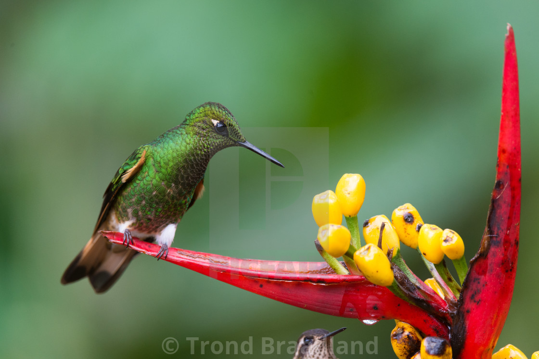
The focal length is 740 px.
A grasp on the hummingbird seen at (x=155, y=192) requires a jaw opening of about 1.4in.
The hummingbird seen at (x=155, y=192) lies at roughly 13.4in from the camera.
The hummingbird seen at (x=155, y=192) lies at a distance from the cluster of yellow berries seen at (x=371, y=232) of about 5.0in.
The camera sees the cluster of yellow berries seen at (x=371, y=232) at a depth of 9.9in.
